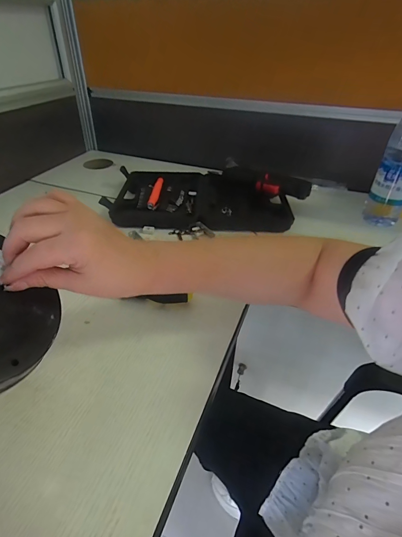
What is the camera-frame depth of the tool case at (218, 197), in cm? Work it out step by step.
Edge pixels: (102, 197), (302, 199)
Real size across the view ~ 40.6 cm
Size in the image = sqrt((302 - 102)**2 + (199 - 197)**2) = 200 px
Focal length ~ 310 px
Distance = focal length * real size / size in the image = 310 * 40.6 / 200 = 62.9 cm
